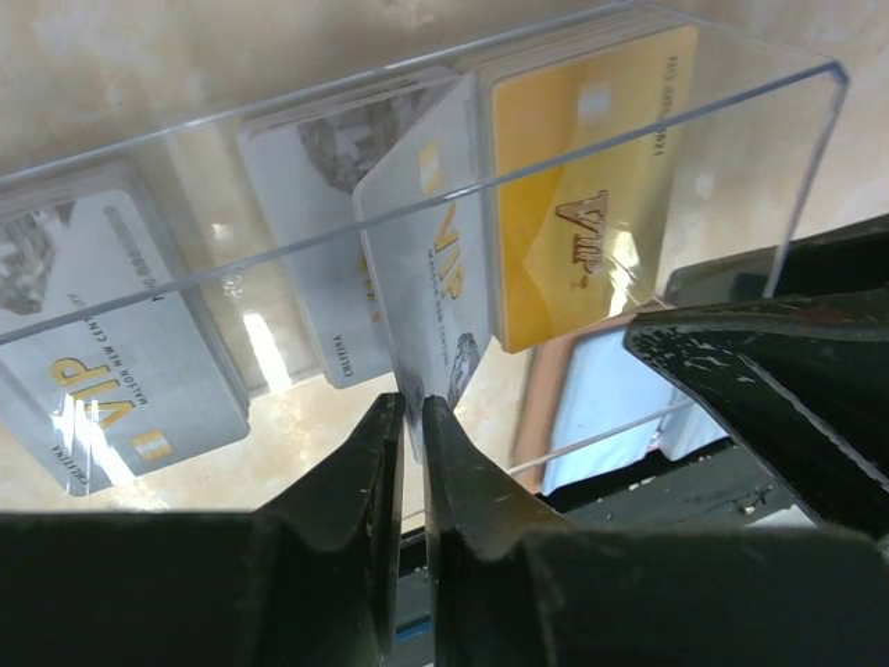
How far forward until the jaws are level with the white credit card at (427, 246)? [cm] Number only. 1.7
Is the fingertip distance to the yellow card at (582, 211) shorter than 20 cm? yes
